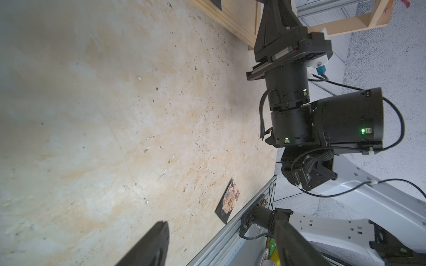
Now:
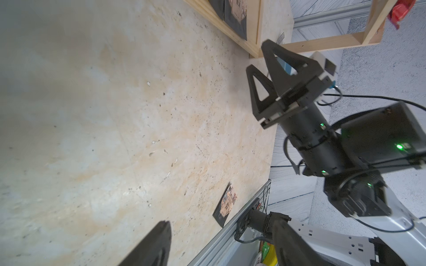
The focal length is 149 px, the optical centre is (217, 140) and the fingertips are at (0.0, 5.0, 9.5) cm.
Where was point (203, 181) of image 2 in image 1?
[203, 178]
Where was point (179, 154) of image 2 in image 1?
[176, 150]
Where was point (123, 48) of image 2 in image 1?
[110, 42]
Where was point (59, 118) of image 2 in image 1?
[46, 115]
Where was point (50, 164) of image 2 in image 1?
[39, 162]
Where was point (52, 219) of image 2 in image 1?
[45, 216]
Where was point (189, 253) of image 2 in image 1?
[191, 250]
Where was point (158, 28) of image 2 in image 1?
[147, 20]
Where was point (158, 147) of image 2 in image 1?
[153, 143]
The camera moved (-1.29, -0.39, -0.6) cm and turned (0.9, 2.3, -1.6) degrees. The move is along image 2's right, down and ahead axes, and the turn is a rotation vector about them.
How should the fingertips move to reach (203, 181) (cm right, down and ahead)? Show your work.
Same point in image 1: (203, 178)
Lens distortion: small
With the camera's turn undone = (203, 178) rotated by (-0.9, -2.3, 1.6) degrees = (196, 180)
Disparity in x = 196 - 203 = -7 px, too small to triangulate
Estimated depth: about 29.0 cm
Right of the camera: about -2.9 cm
Down from the camera: about 7.5 cm
Offset = (right, down, depth) - fingertips = (-2.9, 7.5, 29.0) - (0.0, 5.0, 9.5) = (-2.9, 2.5, 19.5) cm
Between the fingers? no
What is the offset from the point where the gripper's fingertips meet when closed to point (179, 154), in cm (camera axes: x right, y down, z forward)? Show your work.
Same point in image 1: (176, 150)
Lens distortion: small
With the camera's turn undone = (176, 150) rotated by (-0.9, -2.3, 1.6) degrees = (169, 151)
Disparity in x = 169 - 179 = -10 px
Pixels from centre = 169 - 217 = -48 px
Depth = (focal length * move right - pixels from centre * move ahead) / disparity = (149 * (-1.29) - (-48) * (-0.6)) / (-10) = (-192.21 - 28.8) / (-10) = -221.01 / (-10) = 22.1 cm
Right of the camera: about -5.7 cm
Down from the camera: about 1.9 cm
Offset = (right, down, depth) - fingertips = (-5.7, 1.9, 22.1) - (0.0, 5.0, 9.5) = (-5.7, -3.1, 12.6) cm
Between the fingers? no
